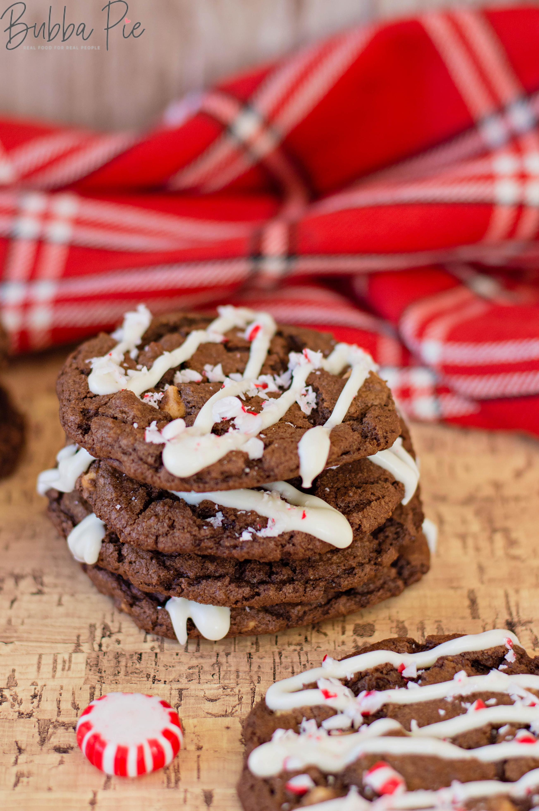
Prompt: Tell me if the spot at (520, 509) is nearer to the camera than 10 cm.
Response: No

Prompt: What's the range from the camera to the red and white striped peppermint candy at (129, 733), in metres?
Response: About 0.264 m

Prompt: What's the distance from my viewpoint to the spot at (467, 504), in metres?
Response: About 0.343 m

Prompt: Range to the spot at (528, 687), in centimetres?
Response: About 27.0 cm

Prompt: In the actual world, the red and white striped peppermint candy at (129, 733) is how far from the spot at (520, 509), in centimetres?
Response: About 13.8 cm

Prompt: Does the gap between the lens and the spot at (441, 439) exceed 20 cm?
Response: Yes

